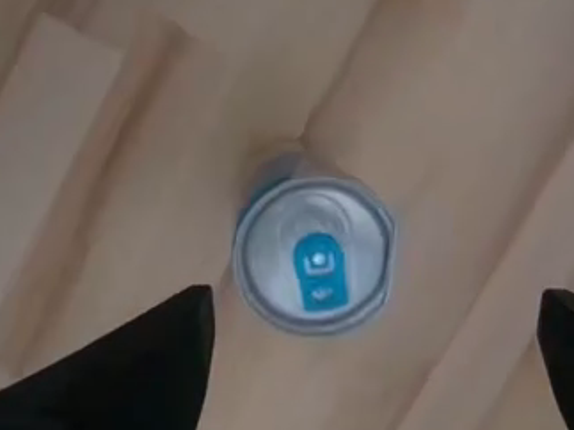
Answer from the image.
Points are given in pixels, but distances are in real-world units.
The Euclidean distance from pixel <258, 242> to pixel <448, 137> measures 173 mm.
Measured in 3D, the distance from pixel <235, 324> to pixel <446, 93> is 170 mm.
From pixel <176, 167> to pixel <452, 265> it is 161 mm.
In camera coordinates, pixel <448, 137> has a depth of 308 mm.
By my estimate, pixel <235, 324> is 319 mm from the camera.
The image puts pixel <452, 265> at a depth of 324 mm.
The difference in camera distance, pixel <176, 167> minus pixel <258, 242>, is 125 mm.
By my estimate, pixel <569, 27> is 301 mm from the camera.
